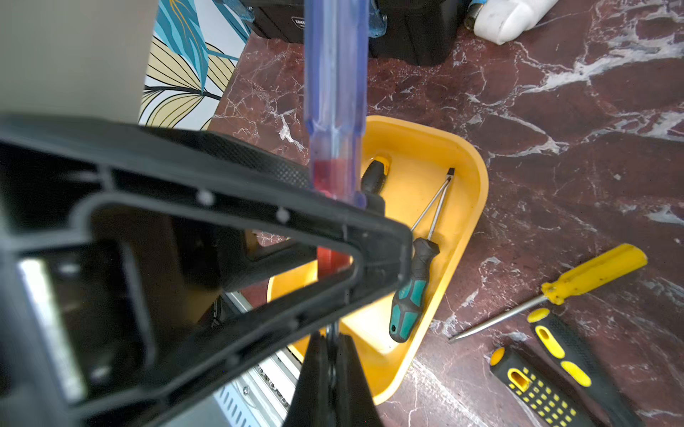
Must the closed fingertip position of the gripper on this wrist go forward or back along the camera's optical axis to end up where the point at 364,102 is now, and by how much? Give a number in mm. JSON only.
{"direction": "back", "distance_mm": 18}

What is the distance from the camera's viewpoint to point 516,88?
0.254 meters

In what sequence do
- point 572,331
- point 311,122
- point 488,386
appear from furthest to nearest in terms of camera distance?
point 488,386, point 572,331, point 311,122

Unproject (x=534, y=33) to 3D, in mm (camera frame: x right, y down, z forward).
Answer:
(212, -176, 256)

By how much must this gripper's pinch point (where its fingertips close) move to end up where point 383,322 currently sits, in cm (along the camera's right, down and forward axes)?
(5.3, 6.7, 17.5)

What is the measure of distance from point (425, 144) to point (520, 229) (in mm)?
118

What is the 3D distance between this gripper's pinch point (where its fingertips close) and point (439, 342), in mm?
197

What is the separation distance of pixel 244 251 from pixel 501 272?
0.239m

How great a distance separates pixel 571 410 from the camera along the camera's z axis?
0.583 ft

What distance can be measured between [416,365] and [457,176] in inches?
7.44

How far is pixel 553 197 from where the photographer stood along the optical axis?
0.223 meters

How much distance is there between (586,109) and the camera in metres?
0.224

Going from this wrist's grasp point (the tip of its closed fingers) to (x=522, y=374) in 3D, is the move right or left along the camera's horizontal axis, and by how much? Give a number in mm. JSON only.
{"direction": "right", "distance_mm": 147}

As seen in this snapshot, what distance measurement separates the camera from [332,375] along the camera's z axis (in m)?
0.072

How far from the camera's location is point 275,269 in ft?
0.354

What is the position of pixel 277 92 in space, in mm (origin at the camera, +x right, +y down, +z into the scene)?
(-107, -199, 437)

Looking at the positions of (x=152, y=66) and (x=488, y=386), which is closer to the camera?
(x=488, y=386)

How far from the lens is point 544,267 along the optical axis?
0.714 feet

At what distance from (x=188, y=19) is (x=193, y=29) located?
1.6 centimetres

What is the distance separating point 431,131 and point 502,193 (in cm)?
9.8

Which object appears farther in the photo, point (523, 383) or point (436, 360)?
point (436, 360)

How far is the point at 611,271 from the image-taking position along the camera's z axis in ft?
0.611

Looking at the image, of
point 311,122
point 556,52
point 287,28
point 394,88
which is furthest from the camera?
point 287,28

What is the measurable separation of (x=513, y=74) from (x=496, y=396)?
300 millimetres

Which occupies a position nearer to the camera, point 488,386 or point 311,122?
point 311,122

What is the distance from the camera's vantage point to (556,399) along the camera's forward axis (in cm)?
18.1

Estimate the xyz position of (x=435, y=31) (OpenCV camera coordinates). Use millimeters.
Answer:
(105, -175, 253)
